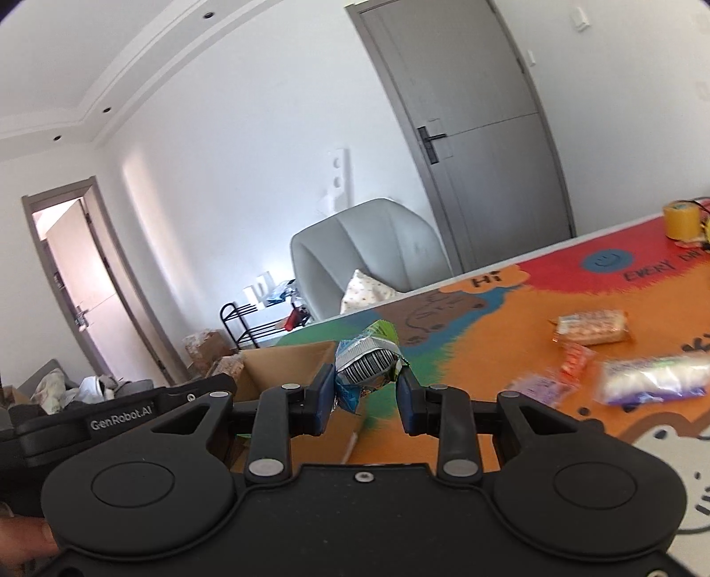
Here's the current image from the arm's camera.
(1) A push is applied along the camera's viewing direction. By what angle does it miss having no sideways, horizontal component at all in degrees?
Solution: 72°
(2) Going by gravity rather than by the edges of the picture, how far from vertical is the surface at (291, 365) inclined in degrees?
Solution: 7°
